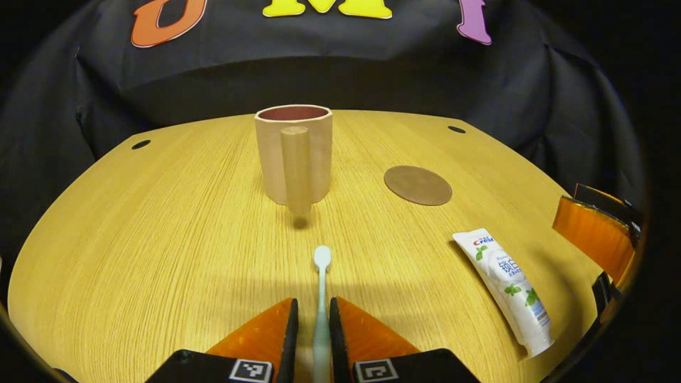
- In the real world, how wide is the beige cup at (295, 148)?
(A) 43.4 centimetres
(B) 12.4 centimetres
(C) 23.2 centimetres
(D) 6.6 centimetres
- D
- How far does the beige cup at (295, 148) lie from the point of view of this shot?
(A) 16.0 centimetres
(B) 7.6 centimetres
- A
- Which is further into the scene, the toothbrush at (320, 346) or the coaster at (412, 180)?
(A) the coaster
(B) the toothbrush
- A
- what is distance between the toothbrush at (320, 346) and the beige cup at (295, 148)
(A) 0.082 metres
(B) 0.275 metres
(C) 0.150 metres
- C
